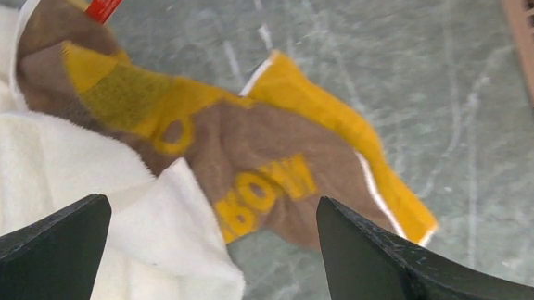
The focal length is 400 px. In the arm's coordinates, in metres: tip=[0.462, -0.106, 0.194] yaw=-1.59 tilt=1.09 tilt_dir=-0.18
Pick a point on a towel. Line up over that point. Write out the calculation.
Towel: at (6, 160)
Where the gripper would land: (165, 212)
Offset right in the picture ≈ -0.096 m
Offset up in the picture ≈ 0.028 m
Picture right, in the arm's axes = (cos(yaw), sin(yaw)) = (cos(-1.59), sin(-1.59)) = (-0.019, -1.000)
Picture up, in the arm's axes = (-sin(yaw), cos(yaw)) = (1.000, -0.019)
Move = offset right * picture right + offset up * picture up = -0.096 * (-0.019, -1.000) + 0.028 * (1.000, -0.019) = (0.030, 0.095) m
Goal = tip + move = (0.462, -0.106) + (0.030, 0.095) = (0.492, -0.011) m
Length of the move = sqrt(0.030^2 + 0.095^2) = 0.100 m
Lined up already (within 0.02 m)? 0.100 >= 0.02, so no
